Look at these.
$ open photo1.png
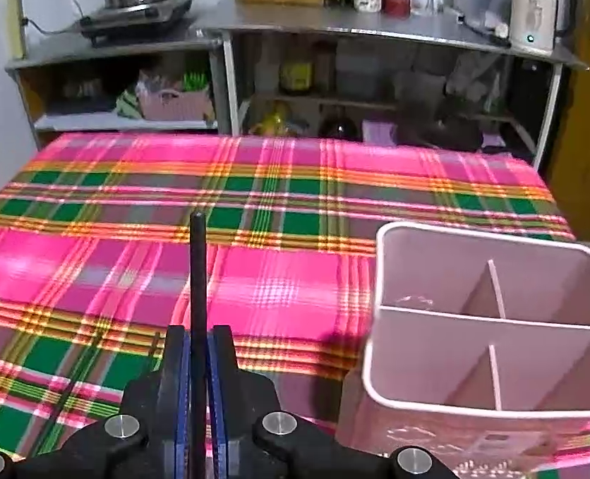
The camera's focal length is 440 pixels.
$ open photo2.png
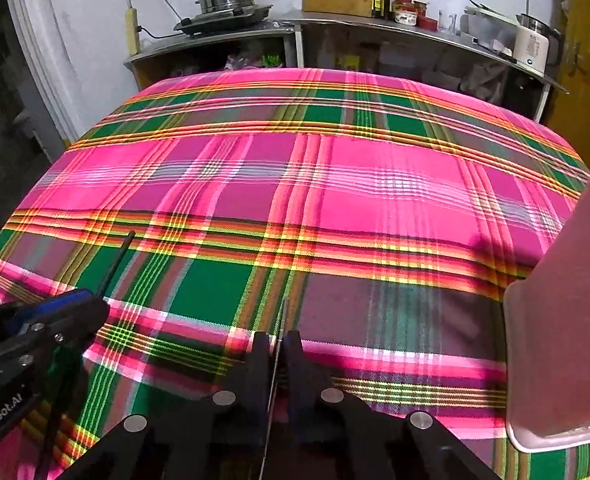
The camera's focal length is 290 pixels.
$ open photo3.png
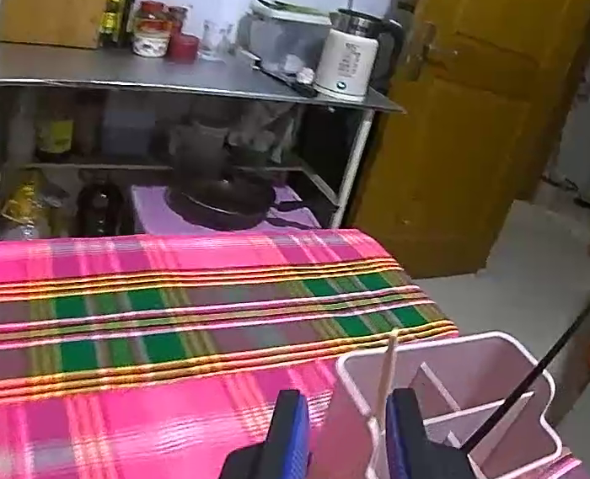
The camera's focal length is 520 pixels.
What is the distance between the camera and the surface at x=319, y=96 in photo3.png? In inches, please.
51.9

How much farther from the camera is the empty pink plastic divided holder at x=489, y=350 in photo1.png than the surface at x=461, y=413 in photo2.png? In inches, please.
5.0

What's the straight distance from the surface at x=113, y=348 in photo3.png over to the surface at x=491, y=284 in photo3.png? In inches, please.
80.5

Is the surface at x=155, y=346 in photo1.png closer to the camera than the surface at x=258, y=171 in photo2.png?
No.

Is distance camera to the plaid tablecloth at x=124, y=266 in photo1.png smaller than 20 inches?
Yes.

